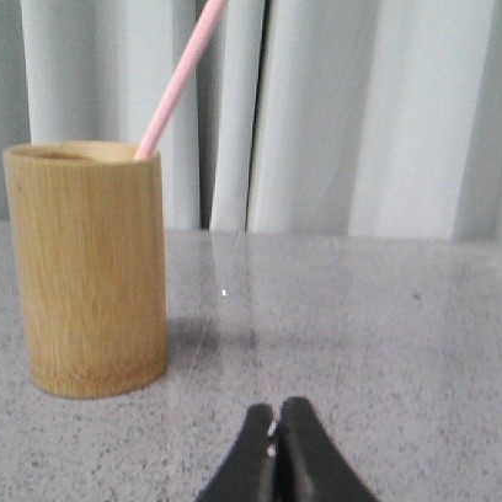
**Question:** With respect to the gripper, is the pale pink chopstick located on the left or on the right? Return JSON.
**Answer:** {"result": "left"}

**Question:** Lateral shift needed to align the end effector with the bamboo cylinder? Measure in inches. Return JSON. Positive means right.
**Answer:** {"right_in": -3.9}

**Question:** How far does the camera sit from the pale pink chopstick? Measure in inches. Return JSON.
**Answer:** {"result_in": 12.1}

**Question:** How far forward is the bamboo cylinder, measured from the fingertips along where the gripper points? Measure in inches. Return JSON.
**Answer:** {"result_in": 7.7}

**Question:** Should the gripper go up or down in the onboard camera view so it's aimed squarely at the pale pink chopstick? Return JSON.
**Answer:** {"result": "up"}

